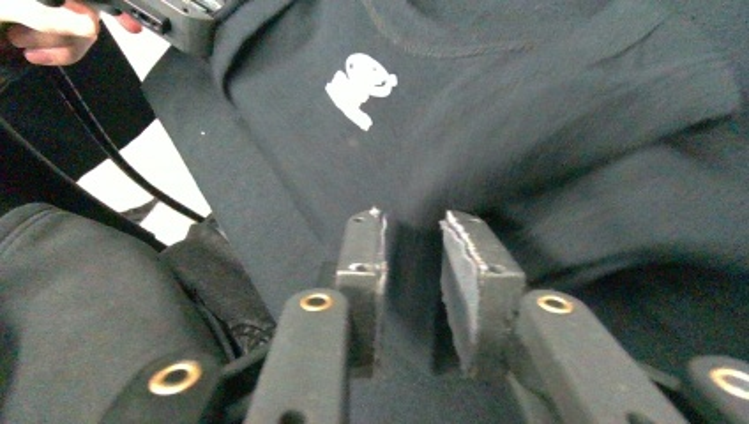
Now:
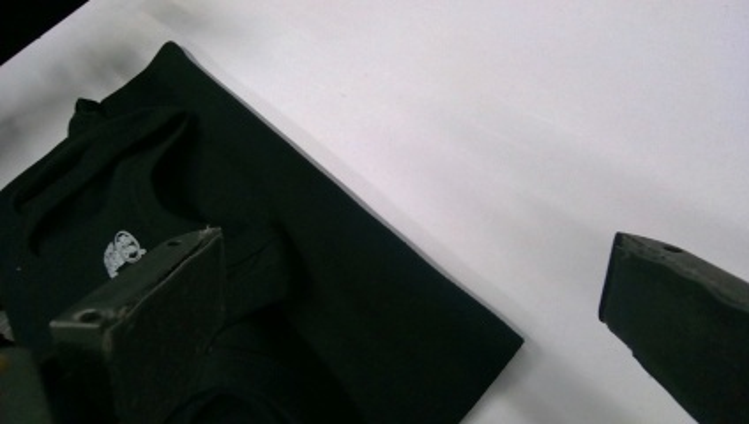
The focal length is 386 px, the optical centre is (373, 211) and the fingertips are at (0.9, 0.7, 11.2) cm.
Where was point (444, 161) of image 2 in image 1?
out of view
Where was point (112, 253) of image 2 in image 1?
[344, 83]
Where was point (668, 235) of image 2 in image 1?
out of view
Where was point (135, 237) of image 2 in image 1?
[377, 61]
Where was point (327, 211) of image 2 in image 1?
out of view
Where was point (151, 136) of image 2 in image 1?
out of view
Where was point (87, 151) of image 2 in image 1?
out of view
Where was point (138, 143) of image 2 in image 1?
out of view
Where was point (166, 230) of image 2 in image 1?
[434, 42]
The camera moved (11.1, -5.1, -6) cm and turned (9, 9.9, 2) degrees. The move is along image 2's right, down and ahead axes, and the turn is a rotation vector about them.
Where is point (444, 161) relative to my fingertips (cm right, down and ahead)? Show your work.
In image 1: out of view, so can't triangulate
Depth by eye ~ 21.2 cm
Right of the camera = (x - centre x) * depth / focal length = (444 - 373) * 21.2 / 386 = 3.9 cm
Down from the camera = (y - centre y) * depth / focal length = (161 - 211) * 21.2 / 386 = -2.7 cm
Offset = (right, down, depth) - fingertips = (3.9, -2.7, 21.2) - (0.9, 0.7, 11.2) = (3.0, -3.4, 10.0) cm
Between the fingers? no
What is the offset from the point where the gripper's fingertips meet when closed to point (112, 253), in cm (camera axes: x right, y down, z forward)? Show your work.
In image 1: (344, 83)
Lens distortion: small
Without the rotation = (344, 83) rotated by (-9, -9.9, -2) degrees = (274, 147)
Shift in x = 274 - 112 = 162 px
Pixels from centre = 274 - 373 = -99 px
Depth = (focal length * move right - pixels from centre * move ahead) / shift = (386 * 11.1 - (-99) * (-6)) / 162 = (4284.6 - 594) / 162 = 3690.6 / 162 = 22.8 cm
Right of the camera ~ -15.7 cm
Down from the camera ~ 2.5 cm
Offset = (right, down, depth) - fingertips = (-15.7, 2.5, 22.8) - (0.9, 0.7, 11.2) = (-16.6, 1.8, 11.6) cm
Between the fingers? no
